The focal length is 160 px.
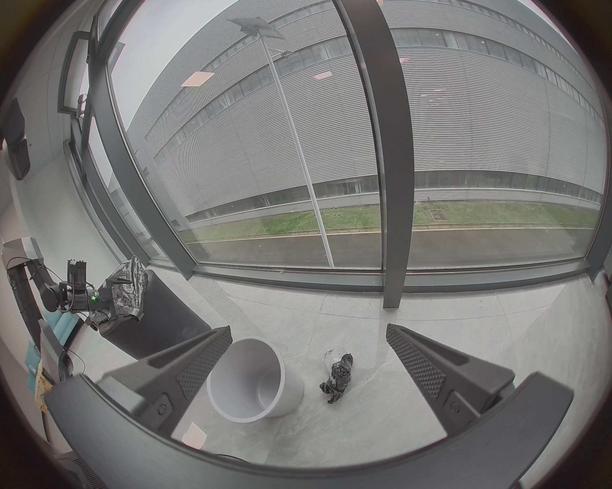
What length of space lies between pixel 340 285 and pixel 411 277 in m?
0.310

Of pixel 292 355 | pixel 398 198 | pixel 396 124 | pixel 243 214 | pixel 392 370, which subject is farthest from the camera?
pixel 243 214

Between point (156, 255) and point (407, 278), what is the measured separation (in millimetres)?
2622

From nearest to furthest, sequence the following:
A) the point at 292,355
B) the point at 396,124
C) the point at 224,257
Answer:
the point at 396,124
the point at 292,355
the point at 224,257

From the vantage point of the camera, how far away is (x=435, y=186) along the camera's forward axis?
1.419 feet

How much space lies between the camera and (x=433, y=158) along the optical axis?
1.262ft

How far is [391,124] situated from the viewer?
0.817 feet

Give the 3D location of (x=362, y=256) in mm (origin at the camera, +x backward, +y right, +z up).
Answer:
(-693, 247, -48)

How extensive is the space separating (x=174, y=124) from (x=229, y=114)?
0.353m

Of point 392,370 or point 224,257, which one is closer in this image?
point 392,370

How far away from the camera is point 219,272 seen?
3.530 ft

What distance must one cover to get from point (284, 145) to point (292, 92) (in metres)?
0.176

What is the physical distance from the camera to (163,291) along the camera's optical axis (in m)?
0.497

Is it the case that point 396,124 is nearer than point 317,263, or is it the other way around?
point 396,124

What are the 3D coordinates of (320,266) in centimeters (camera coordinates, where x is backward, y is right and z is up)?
(-81.3, 7.5, -10.5)

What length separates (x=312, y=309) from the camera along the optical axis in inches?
27.91

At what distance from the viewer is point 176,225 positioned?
1023 millimetres

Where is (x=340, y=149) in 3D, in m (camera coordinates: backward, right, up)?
(-0.464, 0.107, 0.296)

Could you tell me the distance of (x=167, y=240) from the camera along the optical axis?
1042mm

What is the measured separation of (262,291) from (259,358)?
441mm

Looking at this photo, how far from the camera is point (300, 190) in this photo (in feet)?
1.958

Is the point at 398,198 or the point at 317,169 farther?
the point at 317,169

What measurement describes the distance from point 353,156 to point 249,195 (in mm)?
448
